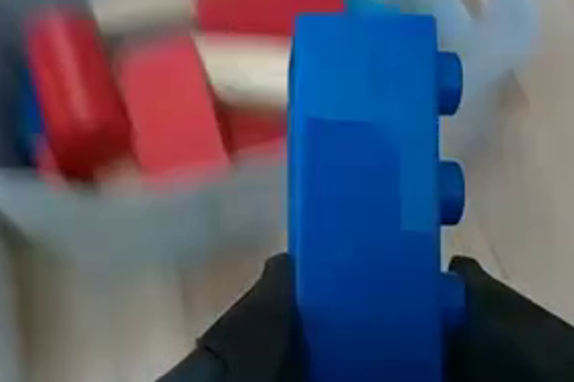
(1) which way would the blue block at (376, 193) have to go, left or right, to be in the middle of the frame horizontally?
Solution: Left.
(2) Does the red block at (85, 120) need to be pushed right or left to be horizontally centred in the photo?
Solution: Right.
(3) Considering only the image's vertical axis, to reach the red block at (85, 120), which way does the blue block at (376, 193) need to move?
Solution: Up.
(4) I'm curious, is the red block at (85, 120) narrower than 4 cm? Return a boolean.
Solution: True
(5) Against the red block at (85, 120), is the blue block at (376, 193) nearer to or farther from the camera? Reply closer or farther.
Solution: Closer.
